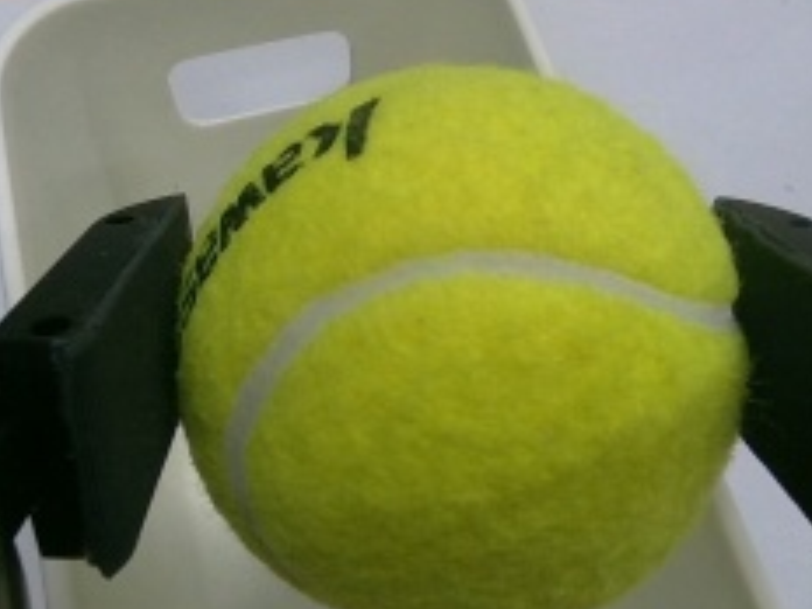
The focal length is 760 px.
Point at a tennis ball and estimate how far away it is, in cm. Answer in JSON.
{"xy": [463, 369], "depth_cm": 7.4}
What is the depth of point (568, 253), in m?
0.08
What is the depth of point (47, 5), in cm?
14.4
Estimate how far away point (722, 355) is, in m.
0.09
